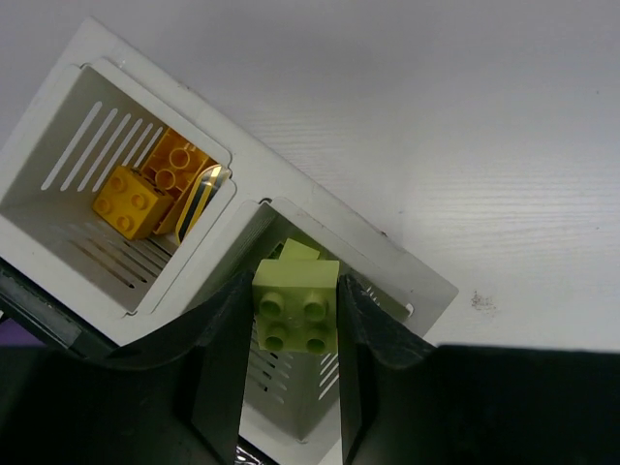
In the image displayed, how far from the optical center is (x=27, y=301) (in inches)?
6.42

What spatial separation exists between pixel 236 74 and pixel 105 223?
0.139m

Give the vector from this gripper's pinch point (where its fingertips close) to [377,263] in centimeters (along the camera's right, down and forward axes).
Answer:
(3.4, -0.7, 0.1)

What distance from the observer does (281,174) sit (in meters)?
0.149

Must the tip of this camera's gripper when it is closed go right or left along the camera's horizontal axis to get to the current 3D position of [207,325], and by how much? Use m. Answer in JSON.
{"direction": "left", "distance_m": 0.018}

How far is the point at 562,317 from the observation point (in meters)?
0.273

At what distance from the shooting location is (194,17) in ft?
0.883

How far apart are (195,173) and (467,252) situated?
19.6cm

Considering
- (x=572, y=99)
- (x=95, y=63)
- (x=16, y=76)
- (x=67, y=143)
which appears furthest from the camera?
(x=16, y=76)

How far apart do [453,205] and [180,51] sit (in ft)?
0.743

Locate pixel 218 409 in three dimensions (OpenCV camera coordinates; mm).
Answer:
(-21, 42, 92)

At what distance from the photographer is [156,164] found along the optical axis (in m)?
0.238

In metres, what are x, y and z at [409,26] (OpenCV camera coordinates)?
(0.071, -0.146, 0.259)

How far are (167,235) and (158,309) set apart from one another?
0.357 feet

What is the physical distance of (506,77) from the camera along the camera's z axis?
10.15 inches

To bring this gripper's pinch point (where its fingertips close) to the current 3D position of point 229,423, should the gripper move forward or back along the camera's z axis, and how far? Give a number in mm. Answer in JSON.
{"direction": "back", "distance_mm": 46}

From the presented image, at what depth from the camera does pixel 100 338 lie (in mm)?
164

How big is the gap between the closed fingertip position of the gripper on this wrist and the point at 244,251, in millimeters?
46

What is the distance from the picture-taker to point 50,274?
160 millimetres

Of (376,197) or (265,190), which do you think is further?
(376,197)

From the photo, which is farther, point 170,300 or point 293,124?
point 293,124

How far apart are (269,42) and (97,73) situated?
0.145 m

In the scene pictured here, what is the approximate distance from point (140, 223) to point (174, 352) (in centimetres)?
15.9

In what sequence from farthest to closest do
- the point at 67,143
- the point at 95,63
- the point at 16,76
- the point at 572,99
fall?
the point at 16,76 > the point at 572,99 > the point at 67,143 > the point at 95,63

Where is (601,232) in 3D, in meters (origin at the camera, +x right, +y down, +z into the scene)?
(0.208, -0.004, 0.264)

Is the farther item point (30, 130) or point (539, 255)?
point (539, 255)

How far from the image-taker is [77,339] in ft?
0.535
